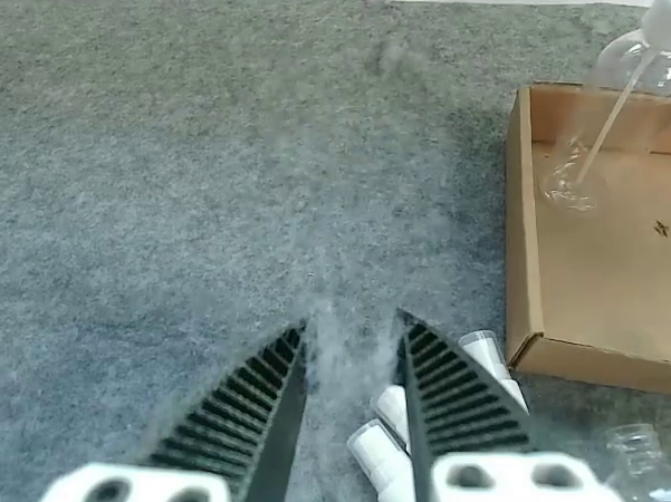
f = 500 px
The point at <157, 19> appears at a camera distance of 0.383 m.
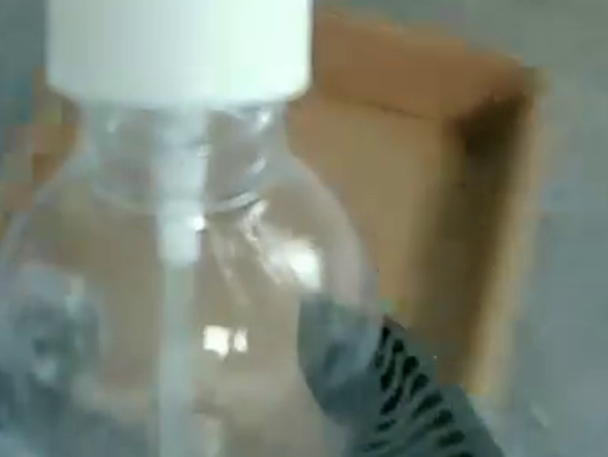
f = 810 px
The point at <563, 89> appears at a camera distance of 0.318 m.
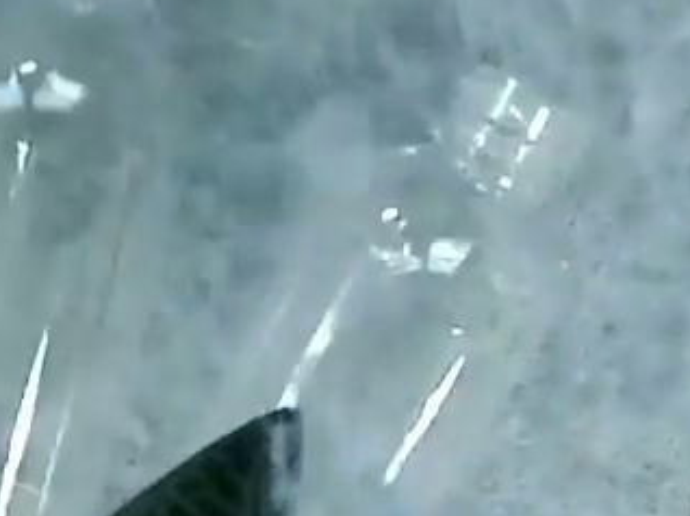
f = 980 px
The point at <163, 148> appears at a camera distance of 0.167 m.
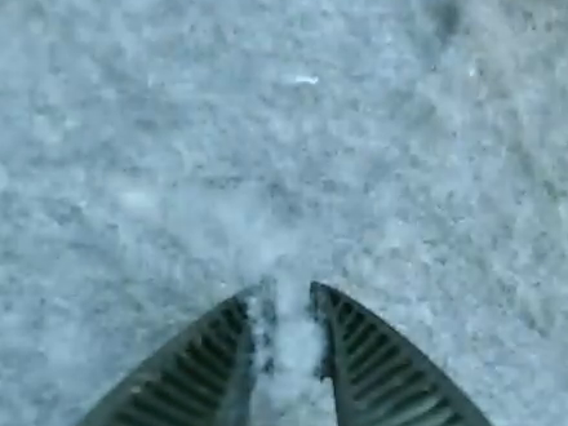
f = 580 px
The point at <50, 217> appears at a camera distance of 0.125 m.
